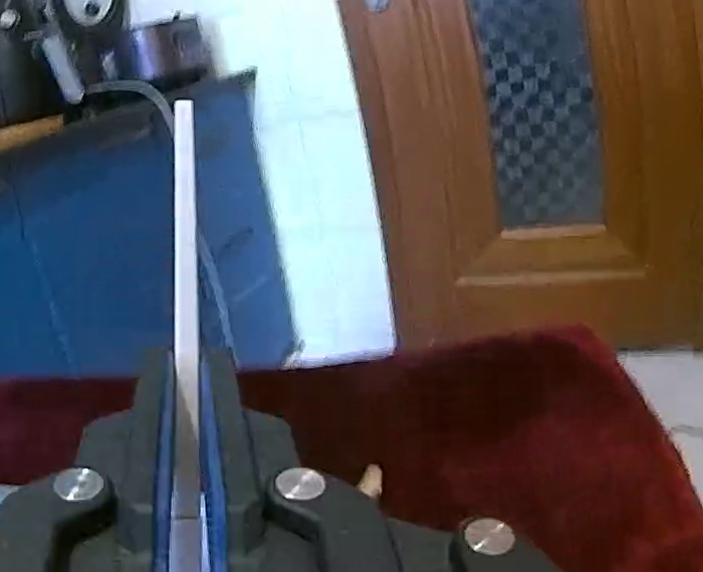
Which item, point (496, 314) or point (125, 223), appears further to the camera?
point (496, 314)

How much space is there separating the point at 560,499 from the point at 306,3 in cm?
129.8

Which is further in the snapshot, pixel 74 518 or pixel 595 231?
pixel 595 231

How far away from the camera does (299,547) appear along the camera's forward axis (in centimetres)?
8.1

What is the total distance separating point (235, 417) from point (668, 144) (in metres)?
1.360

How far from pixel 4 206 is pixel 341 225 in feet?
2.970

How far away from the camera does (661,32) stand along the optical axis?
1112mm

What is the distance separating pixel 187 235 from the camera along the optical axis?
0.137m

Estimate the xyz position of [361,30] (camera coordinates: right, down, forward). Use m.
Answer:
(0.041, -0.564, 1.306)

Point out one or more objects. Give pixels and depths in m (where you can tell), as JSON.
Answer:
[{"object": "dark red flowered blanket", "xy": [481, 416], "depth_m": 0.404}, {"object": "thin white chopstick", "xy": [185, 235]}]

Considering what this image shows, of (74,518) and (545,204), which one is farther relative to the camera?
(545,204)

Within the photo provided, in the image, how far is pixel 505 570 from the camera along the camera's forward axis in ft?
0.246

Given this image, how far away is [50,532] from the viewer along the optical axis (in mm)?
68

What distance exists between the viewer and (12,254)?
0.834 meters

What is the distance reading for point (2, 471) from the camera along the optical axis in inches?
15.38

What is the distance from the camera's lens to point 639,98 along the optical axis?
119.0cm

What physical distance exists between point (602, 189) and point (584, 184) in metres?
0.043

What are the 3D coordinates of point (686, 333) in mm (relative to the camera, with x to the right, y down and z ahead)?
(837, 137, 1357)
